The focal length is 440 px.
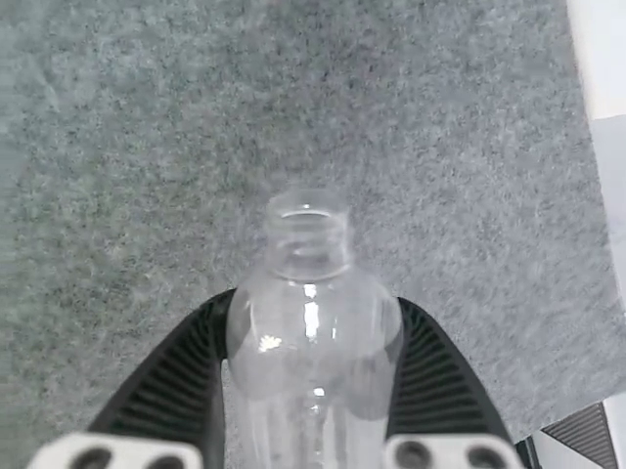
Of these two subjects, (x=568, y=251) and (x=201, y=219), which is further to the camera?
(x=568, y=251)

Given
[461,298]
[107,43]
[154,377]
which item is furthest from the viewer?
[461,298]

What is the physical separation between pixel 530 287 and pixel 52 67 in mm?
311

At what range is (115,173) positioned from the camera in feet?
0.725

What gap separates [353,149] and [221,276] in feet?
0.347

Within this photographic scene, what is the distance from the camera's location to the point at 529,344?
308 mm

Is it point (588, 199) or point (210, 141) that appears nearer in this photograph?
point (210, 141)

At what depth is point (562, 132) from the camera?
12.13 inches

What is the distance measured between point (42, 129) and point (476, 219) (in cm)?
25.1

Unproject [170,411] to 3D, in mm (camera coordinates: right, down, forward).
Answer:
(-30, 34, 86)

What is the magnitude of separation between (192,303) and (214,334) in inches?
5.10

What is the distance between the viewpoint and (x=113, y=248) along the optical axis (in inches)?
8.76

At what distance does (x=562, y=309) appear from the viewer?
1.034 ft

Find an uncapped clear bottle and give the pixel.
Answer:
(308, 239)

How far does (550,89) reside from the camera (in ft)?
0.994

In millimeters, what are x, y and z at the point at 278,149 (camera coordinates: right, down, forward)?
(-25, -48, 246)

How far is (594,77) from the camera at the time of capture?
311 millimetres

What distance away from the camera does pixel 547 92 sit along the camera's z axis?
302 mm
